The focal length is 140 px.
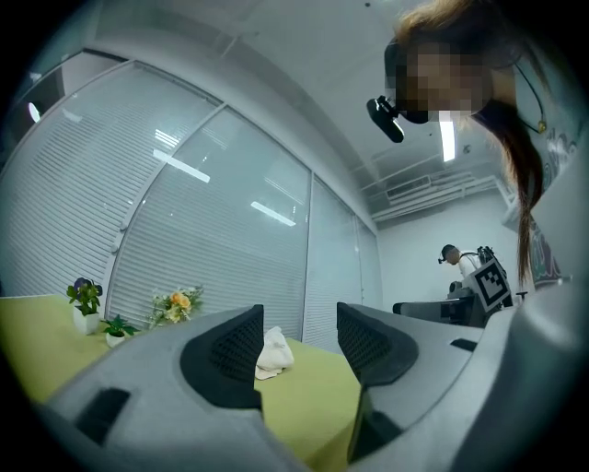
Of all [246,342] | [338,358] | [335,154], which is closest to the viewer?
[246,342]

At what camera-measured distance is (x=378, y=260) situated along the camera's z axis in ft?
8.050

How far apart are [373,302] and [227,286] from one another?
2.058 metres

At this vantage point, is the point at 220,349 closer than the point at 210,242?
Yes

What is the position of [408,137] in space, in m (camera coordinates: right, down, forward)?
(1.755, -1.586, 1.606)

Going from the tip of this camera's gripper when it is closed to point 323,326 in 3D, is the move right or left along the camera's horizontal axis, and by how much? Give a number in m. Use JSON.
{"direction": "right", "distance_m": 0.192}

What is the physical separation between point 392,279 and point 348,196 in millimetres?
1706

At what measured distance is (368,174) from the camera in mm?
2423

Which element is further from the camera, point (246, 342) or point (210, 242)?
point (210, 242)

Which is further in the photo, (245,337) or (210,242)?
(210,242)

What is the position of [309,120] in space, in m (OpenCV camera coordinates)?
(0.164, -1.785, 1.769)

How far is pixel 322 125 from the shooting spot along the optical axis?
1.819 metres

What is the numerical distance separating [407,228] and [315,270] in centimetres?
238.8

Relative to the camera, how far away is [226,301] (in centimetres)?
61.3

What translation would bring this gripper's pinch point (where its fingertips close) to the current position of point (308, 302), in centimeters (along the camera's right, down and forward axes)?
(6.5, 44.1, 86.1)

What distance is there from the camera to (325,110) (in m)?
1.600

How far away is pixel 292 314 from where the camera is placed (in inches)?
33.73

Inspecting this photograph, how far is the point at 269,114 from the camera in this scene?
1216 millimetres

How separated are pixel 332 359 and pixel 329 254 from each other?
2.988ft

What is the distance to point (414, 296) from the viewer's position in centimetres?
182.5

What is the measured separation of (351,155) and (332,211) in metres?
1.376

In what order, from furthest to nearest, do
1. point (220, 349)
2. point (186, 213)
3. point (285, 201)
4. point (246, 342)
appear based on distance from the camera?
point (285, 201)
point (186, 213)
point (246, 342)
point (220, 349)

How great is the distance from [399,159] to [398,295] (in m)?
2.418

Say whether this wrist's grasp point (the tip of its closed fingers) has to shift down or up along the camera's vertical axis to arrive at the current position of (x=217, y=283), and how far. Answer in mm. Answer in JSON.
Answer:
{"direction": "down", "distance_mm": 180}

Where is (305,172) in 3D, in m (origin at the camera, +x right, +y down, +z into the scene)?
(0.064, -0.669, 1.387)

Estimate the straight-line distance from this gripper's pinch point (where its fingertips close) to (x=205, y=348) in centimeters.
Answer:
8.4

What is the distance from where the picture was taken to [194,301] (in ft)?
1.605
